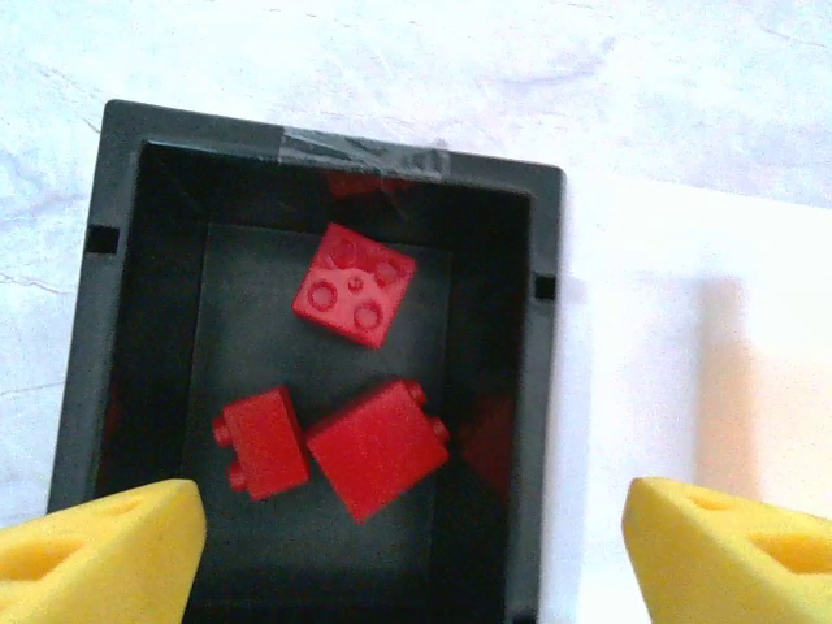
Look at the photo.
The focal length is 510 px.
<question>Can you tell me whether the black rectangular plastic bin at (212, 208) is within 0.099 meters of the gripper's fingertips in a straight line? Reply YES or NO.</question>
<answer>NO</answer>
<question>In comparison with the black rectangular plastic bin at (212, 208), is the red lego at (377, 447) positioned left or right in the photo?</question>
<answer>right</answer>
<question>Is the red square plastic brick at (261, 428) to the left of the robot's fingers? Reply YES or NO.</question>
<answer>YES</answer>
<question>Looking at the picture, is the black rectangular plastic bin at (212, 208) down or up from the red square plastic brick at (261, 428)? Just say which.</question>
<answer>up</answer>
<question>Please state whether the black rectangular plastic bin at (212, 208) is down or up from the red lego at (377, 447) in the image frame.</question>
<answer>up</answer>
